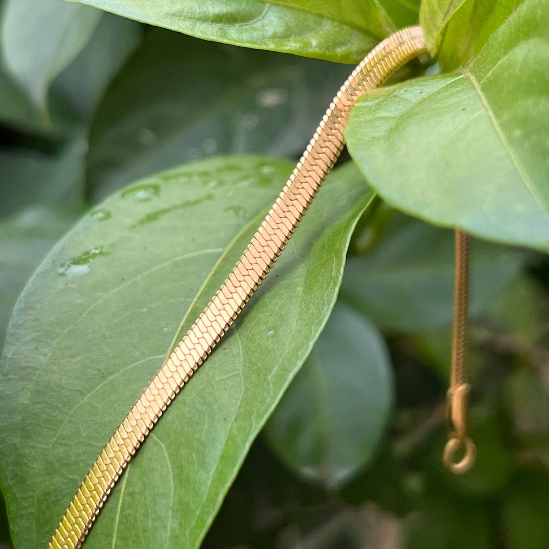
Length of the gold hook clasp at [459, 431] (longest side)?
12 millimeters
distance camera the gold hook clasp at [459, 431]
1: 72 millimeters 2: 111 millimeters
2
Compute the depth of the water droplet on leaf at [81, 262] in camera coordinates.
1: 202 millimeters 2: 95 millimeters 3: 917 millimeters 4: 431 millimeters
2
